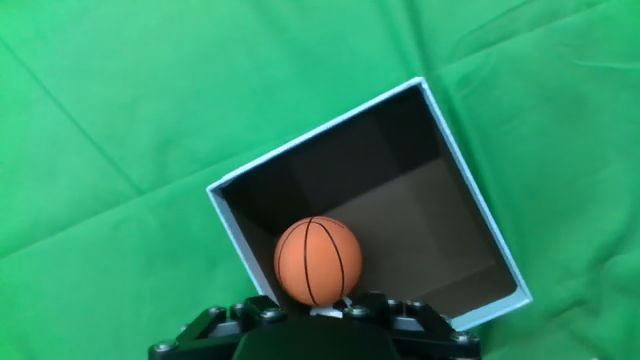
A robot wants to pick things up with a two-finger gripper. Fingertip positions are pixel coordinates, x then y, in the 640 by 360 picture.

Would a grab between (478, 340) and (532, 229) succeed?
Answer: Yes

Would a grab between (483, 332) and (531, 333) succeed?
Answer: No

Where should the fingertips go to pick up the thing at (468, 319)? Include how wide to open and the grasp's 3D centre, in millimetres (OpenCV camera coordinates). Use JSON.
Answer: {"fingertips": [[478, 265], [541, 270]], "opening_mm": 40, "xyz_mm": [121, 60, 295]}

